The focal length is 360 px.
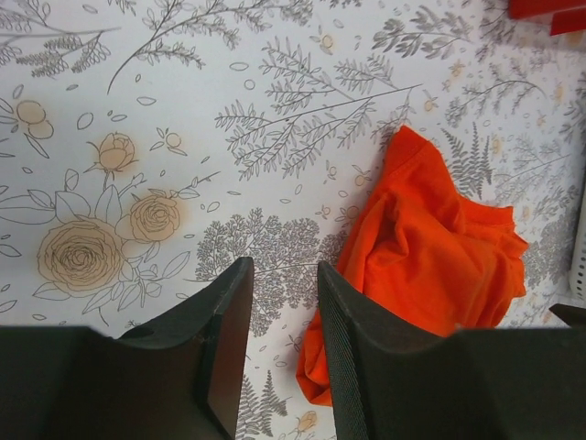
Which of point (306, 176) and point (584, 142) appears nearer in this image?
point (306, 176)

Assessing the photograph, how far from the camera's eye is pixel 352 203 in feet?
0.878

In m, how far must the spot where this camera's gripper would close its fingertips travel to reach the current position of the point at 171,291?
0.094

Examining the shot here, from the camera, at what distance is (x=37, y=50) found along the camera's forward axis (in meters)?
0.157

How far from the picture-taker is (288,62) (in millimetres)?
218

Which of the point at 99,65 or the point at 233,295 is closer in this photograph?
the point at 233,295

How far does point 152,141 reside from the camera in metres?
0.189

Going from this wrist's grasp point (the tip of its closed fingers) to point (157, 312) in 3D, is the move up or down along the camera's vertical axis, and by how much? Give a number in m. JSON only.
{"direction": "down", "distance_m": 0.034}

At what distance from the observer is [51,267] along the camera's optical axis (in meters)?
0.178

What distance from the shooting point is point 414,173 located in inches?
10.28

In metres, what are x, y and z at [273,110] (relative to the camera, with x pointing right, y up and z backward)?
(-0.008, 0.069, -0.219)

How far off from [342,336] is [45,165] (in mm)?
165

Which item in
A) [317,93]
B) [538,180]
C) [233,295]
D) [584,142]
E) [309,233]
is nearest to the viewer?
[233,295]

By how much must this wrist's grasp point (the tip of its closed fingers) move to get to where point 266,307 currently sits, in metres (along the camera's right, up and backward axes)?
(-0.012, -0.040, -0.100)

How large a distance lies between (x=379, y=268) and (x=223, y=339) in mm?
193

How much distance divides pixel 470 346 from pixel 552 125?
465 mm

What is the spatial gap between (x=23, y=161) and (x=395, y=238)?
217mm

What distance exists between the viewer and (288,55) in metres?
0.216

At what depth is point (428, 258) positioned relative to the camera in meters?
0.260

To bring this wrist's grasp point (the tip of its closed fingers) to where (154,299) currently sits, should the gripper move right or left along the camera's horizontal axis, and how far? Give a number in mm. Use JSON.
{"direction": "left", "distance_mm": 75}

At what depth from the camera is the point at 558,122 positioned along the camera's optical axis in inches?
15.50

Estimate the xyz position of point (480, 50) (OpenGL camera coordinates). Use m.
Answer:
(0.166, 0.147, -0.303)

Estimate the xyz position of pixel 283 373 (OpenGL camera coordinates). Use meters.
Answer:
(-0.002, -0.113, -0.270)

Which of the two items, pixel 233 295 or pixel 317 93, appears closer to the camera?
pixel 233 295

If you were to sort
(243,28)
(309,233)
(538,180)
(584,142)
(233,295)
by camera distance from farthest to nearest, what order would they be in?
1. (584,142)
2. (538,180)
3. (309,233)
4. (243,28)
5. (233,295)

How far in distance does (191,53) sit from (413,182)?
17.4 cm

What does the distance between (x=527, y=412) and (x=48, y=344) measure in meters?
0.042
